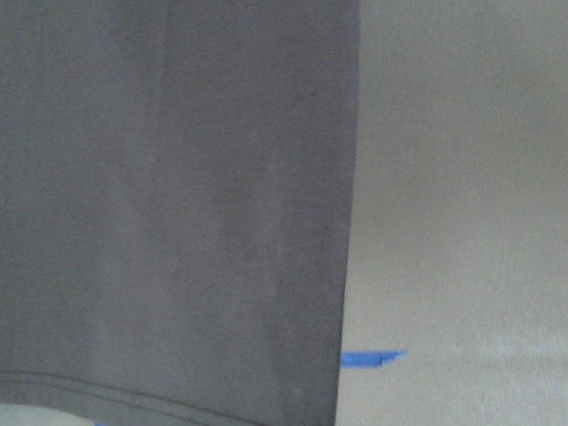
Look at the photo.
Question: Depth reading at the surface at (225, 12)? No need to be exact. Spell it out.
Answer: twenty-eight centimetres

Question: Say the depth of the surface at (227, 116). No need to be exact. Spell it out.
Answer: twenty-eight centimetres

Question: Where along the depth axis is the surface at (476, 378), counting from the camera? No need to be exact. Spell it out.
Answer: twenty-nine centimetres

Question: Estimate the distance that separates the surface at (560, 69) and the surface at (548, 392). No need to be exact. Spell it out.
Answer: eighteen centimetres

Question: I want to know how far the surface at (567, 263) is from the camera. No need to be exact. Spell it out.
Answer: twenty-seven centimetres

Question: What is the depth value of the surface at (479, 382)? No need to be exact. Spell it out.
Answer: twenty-nine centimetres

